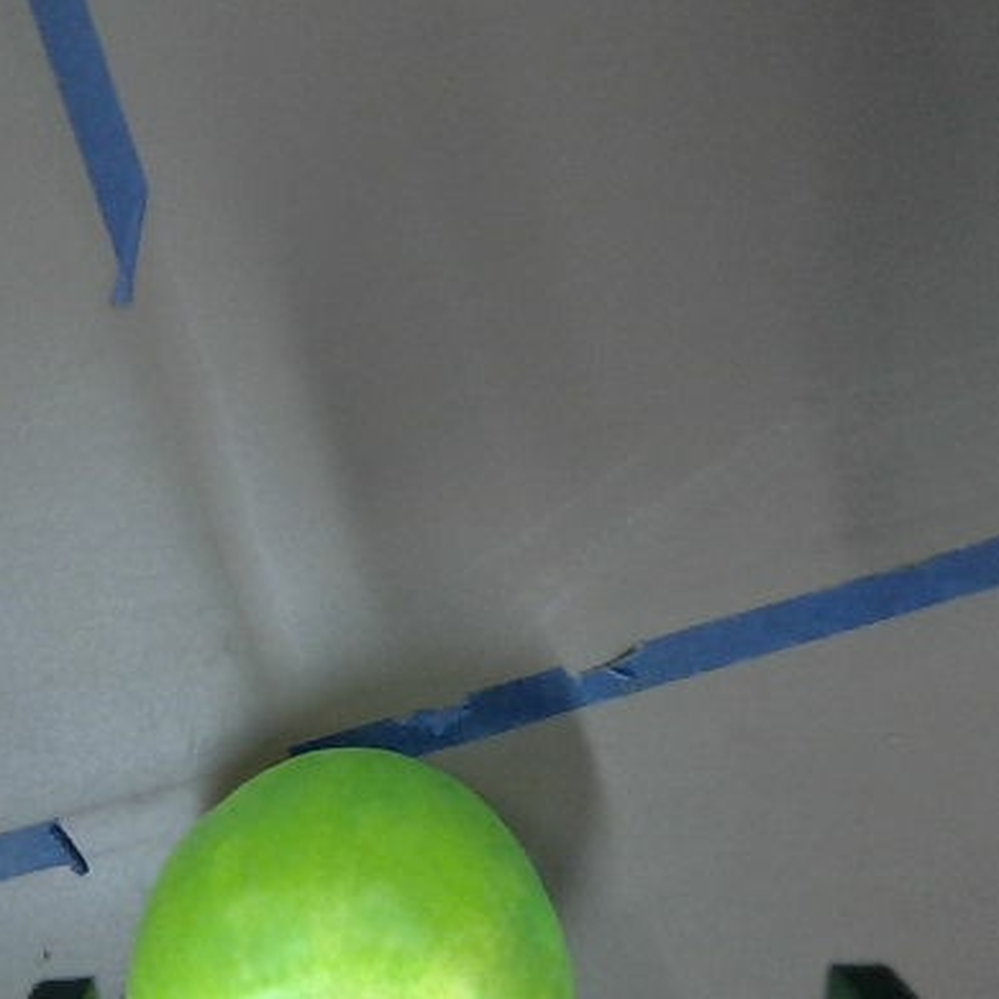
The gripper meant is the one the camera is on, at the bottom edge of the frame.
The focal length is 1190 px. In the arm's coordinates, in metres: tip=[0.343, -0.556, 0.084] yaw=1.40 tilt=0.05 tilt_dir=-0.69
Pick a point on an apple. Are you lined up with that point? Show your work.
Apple: pixel (352, 966)
Spot straight below the gripper: (444, 885)
Error right in the picture: about -0.015 m
Error up in the picture: about -0.010 m
Picture right, in the arm's axes = (cos(yaw), sin(yaw)) = (cos(1.40), sin(1.40)) = (0.170, 0.985)
Picture up, in the arm's axes = (-sin(yaw), cos(yaw)) = (-0.985, 0.170)
Move = error right * picture right + error up * picture up = -0.015 * (0.170, 0.985) + (-0.010) * (-0.985, 0.170) = (0.007, -0.016) m
Goal = tip + move = (0.343, -0.556) + (0.007, -0.016) = (0.350, -0.572) m
Distance to move = sqrt(0.007^2 + (-0.016)^2) = 0.017 m
Lined up (within 0.02 m)? 0.017 < 0.02, so yes
